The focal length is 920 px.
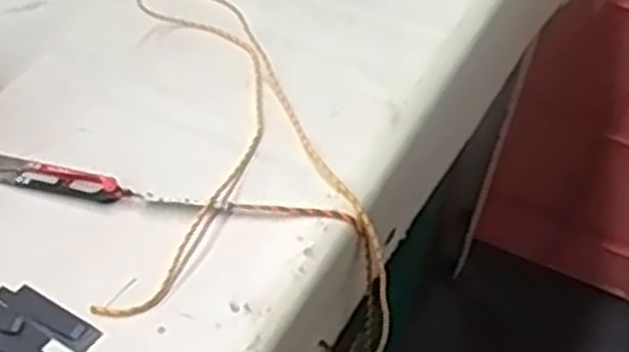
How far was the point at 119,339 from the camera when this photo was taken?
1.700 feet

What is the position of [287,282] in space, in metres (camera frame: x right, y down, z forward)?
(-0.016, 0.063, 0.546)

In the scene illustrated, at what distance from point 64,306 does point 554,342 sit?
3.594 ft

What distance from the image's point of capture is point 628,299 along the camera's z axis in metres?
1.481

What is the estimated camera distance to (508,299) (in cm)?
146.9

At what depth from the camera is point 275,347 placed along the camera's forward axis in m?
0.531

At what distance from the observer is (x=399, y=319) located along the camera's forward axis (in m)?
1.411

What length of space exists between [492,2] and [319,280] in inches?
12.77

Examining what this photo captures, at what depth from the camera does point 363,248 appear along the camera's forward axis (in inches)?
23.78

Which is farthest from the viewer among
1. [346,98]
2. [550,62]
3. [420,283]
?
[420,283]

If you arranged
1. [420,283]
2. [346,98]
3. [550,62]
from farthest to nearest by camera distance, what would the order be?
[420,283], [550,62], [346,98]

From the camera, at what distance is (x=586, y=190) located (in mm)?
1371

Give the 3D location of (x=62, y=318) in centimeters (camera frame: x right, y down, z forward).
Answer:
(-14.6, 8.2, 52.5)

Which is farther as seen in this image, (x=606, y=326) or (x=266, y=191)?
(x=606, y=326)

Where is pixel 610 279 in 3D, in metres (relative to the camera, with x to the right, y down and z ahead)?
(0.466, 0.163, 1.461)

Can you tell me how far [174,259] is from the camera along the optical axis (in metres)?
0.557

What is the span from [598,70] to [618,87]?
0.038m

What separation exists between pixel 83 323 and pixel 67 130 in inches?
7.28

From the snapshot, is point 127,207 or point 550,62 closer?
point 127,207

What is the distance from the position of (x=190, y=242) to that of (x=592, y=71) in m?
0.827

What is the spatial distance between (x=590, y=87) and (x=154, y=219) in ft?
2.746

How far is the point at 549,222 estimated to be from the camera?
4.686ft

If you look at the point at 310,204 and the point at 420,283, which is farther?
the point at 420,283
